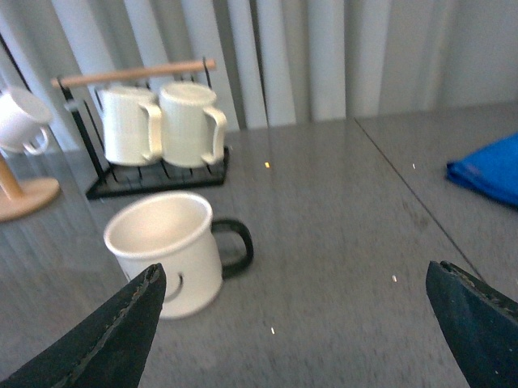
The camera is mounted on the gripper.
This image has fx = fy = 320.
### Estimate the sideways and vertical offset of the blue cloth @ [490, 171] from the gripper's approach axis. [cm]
Right: 29.3 cm, then down: 11.0 cm

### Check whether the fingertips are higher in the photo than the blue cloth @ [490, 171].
No

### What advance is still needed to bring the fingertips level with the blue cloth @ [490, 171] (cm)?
30.4 cm

